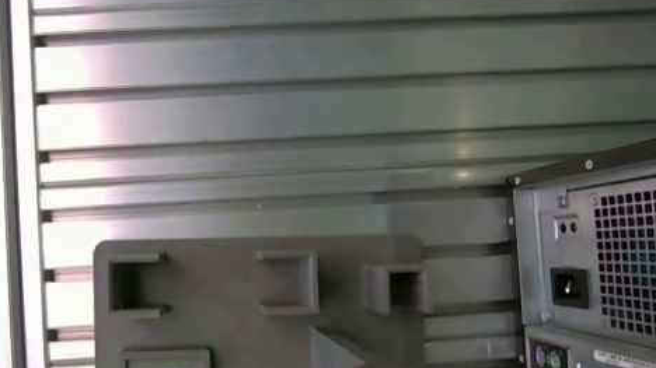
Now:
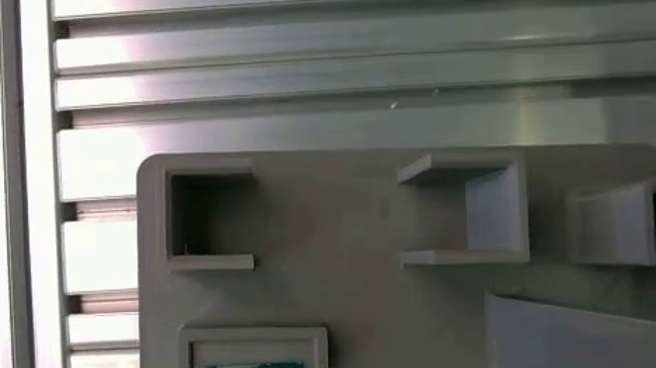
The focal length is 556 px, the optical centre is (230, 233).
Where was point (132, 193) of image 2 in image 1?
[90, 264]
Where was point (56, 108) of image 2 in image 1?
[40, 208]
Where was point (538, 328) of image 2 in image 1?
[325, 351]
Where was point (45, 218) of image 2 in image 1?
[33, 280]
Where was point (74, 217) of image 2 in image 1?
[53, 279]
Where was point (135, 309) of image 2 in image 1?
[92, 337]
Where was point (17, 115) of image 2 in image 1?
[14, 212]
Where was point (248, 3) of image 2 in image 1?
[165, 142]
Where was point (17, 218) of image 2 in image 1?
[15, 280]
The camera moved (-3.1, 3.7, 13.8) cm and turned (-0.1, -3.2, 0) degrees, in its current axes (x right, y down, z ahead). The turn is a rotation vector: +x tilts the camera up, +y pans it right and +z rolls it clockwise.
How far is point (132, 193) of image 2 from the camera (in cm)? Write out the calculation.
Match in image 1: (90, 264)
Lens distortion: small
Without the rotation = (90, 264) rotated by (0.1, 3.2, 0) degrees = (123, 263)
Shift in y = 263 - 193 = 70 px
Pixels from centre = 263 - 233 = 30 px
Depth = (focal length · move down - pixels from centre · move ahead) / shift = (556 · 3.7 - 30 · 13.8) / 70 = (2057.2 - 414) / 70 = 1643.2 / 70 = 23.5 cm
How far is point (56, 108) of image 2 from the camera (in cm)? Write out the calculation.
Match in image 1: (40, 208)
Lens distortion: small
Without the rotation = (40, 208) rotated by (0.1, 3.2, 0) degrees = (74, 207)
Shift in y = 207 - 108 = 99 px
Pixels from centre = 207 - 233 = -26 px
Depth = (focal length · move down - pixels from centre · move ahead) / shift = (556 · 3.7 - (-26) · 13.8) / 99 = (2057.2 - (-358.8)) / 99 = 2416 / 99 = 24.4 cm
